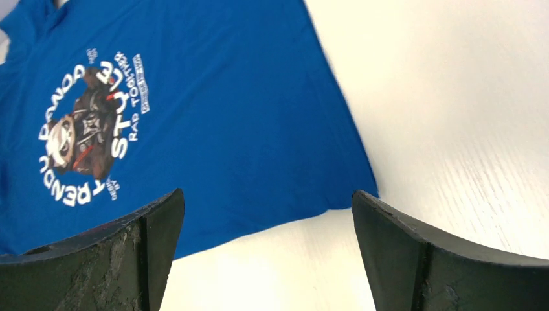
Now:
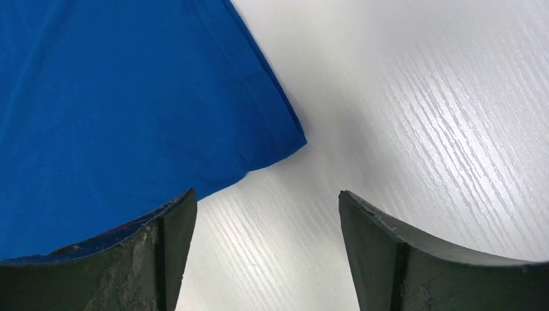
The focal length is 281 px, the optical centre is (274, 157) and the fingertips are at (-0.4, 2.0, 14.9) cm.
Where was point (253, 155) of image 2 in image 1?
[335, 197]
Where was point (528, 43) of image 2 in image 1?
out of view
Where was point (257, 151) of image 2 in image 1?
[338, 195]
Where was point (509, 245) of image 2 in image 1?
out of view
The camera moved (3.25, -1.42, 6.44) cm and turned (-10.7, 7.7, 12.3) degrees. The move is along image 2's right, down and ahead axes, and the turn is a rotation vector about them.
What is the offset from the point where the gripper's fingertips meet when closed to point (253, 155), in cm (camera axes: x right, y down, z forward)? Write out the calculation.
Match in image 1: (335, 197)
Lens distortion: small
With the camera's turn undone = (335, 197) rotated by (10.7, -7.7, -12.3) degrees = (298, 135)
Disparity in x = 298 − 253 = 45 px
Pixels from centre = 298 − 274 = 24 px
Depth = (focal length × move right − pixels from centre × move ahead) ÷ disparity = (281 × 3.25 − 24 × 6.44) ÷ 45 = (913.25 − 154.56) ÷ 45 = 758.69 ÷ 45 = 16.9 cm
Right of the camera = (x − centre x) × depth ÷ focal length = (253 − 274) × 16.9 ÷ 281 = -1.3 cm
Down from the camera = (y − centre y) × depth ÷ focal length = (155 − 157) × 16.9 ÷ 281 = -0.1 cm
Offset = (right, down, depth) − fingertips = (-1.3, -0.1, 16.9) − (-0.4, 2.0, 14.9) = (-0.9, -2.1, 2.0) cm
Is that point where the fingertips would close? no
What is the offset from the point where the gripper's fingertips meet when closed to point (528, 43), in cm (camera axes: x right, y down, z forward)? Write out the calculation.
Match in image 1: out of view, so can't triangulate
Estimated depth ≈ 13.1 cm
Right of the camera ≈ 12.0 cm
Down from the camera ≈ -5.4 cm
Offset = (right, down, depth) − fingertips = (12.0, -5.4, 13.1) − (-0.4, 2.0, 14.9) = (12.4, -7.4, -1.8) cm
Is that point where the fingertips would close? no
